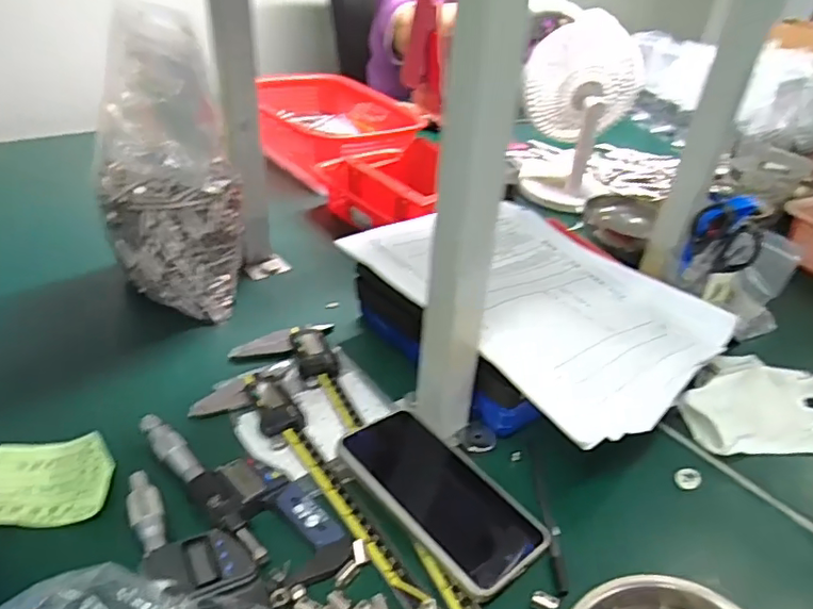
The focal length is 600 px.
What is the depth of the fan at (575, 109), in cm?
87.2
